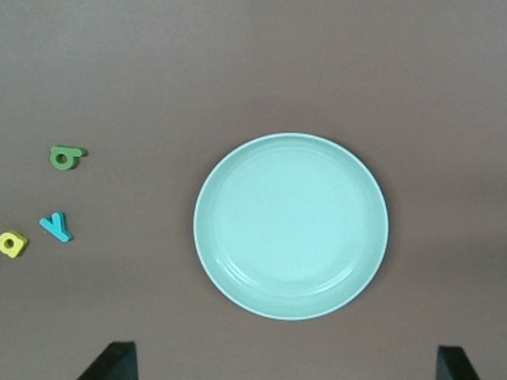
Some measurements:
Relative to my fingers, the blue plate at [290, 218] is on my left.
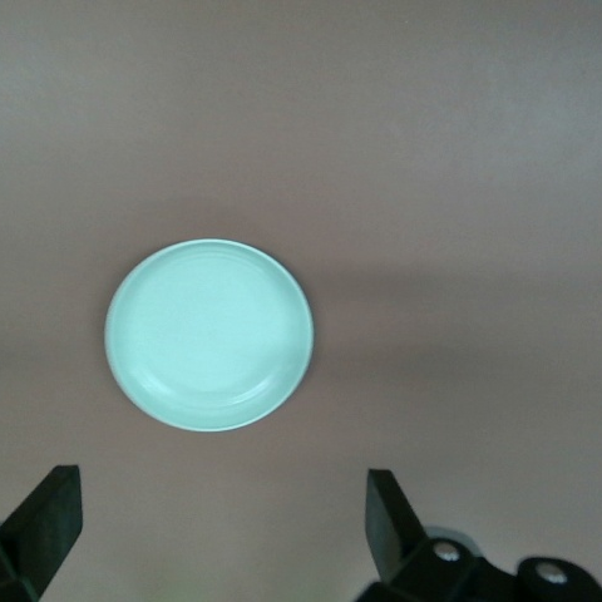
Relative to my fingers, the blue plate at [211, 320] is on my left.
